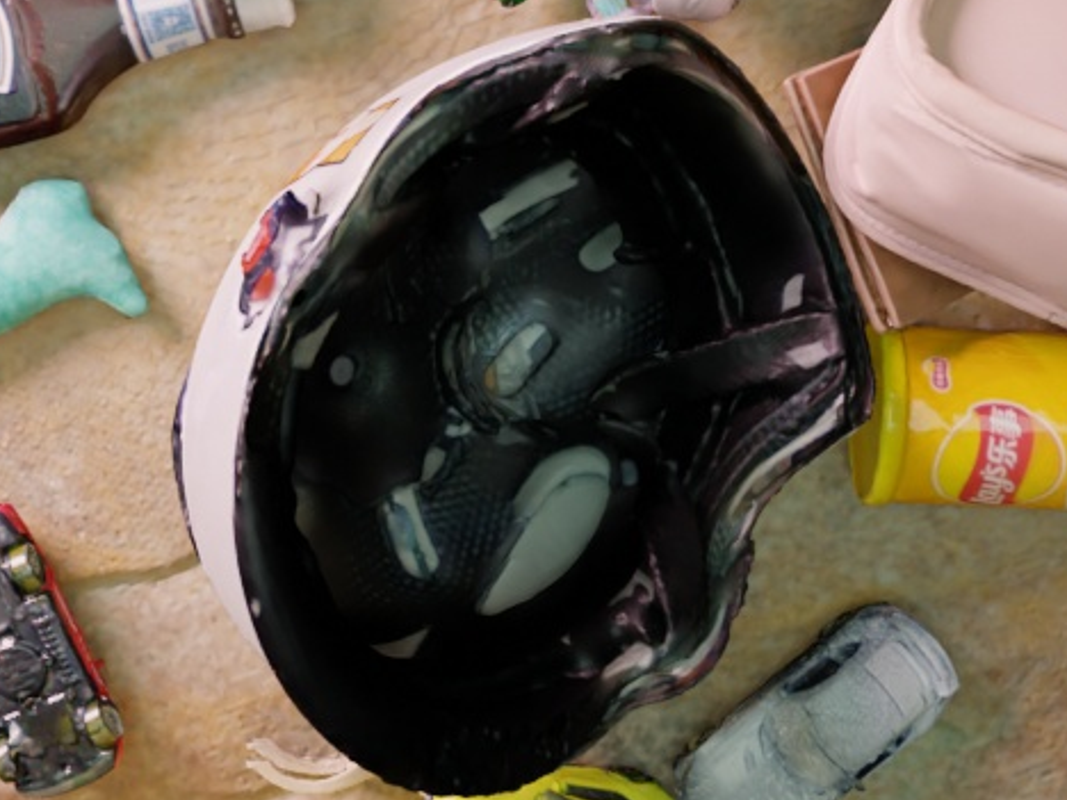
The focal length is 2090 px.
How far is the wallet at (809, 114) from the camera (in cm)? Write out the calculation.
Endpoints: (810, 66), (930, 325)
Actual span: about 10.6 cm
Span in the image = sqrt((930 - 810)^2 + (325 - 66)^2) = 285 px
Depth = focal length * actual span / span in the image = 2090 * 10.6 / 285 = 77.7 cm
